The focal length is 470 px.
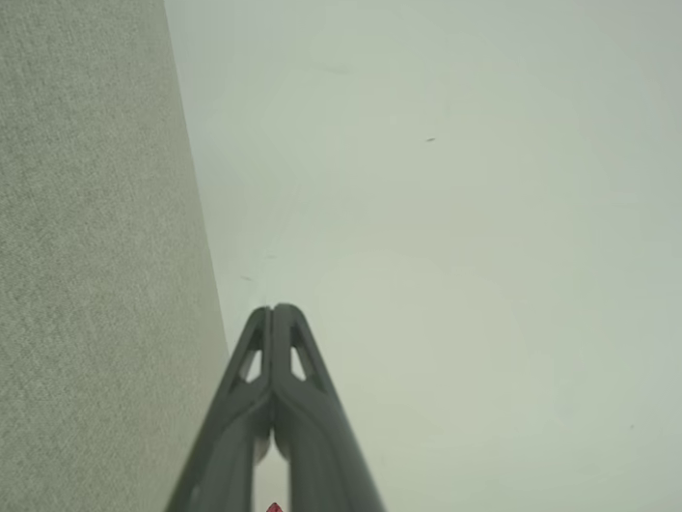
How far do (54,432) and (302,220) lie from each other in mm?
469

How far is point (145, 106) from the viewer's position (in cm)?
29.6

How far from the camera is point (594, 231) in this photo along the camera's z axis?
0.651 meters

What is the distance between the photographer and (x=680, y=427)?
2.691 ft

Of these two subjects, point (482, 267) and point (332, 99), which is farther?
point (482, 267)

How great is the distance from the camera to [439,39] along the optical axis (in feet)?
1.768

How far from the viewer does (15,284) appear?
0.162 m

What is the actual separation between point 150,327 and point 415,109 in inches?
16.33

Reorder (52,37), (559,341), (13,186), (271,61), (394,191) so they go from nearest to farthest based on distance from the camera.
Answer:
(13,186)
(52,37)
(271,61)
(394,191)
(559,341)

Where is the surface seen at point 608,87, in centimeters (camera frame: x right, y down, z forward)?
(29.3, -18.6, 56.9)

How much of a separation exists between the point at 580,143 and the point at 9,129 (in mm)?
598

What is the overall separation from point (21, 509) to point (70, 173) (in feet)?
0.470

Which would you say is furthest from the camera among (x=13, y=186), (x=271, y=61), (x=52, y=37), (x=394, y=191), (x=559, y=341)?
(x=559, y=341)

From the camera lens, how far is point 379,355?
0.737 meters

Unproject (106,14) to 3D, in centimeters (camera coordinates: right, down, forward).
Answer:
(-12.9, -13.5, 24.7)

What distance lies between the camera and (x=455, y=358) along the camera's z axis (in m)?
0.746

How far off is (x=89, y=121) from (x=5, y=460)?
0.158 meters

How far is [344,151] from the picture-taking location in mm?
588

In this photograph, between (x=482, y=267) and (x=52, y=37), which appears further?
(x=482, y=267)

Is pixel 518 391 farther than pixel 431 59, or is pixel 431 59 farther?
pixel 518 391

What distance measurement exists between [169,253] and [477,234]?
442 millimetres

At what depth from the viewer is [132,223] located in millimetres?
261

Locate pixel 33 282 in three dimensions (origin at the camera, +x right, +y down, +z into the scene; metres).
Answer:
(-0.123, 0.010, 0.171)
